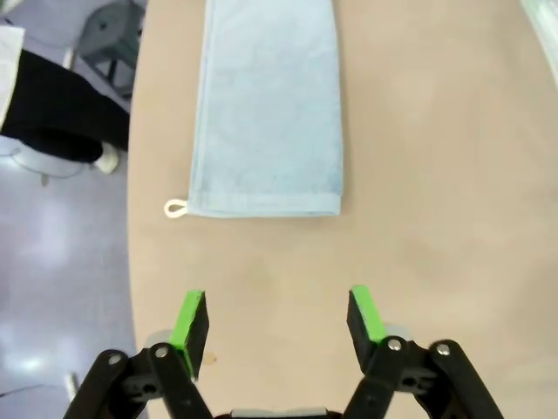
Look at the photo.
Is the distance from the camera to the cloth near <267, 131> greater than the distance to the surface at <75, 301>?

No

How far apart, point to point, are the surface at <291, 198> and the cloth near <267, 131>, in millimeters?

81 mm

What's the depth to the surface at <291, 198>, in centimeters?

33.7 cm

